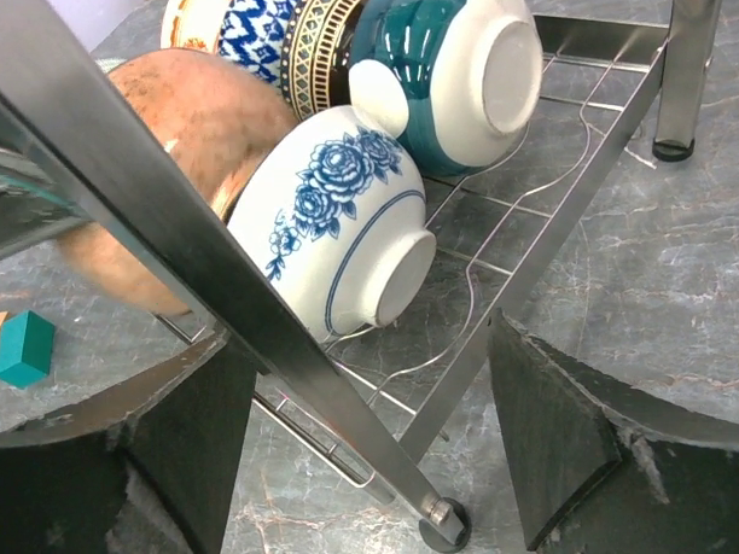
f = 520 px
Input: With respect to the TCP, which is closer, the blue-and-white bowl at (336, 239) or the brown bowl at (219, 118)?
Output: blue-and-white bowl
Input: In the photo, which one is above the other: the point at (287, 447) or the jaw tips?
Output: the jaw tips
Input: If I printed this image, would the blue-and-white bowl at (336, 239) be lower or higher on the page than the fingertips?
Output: higher
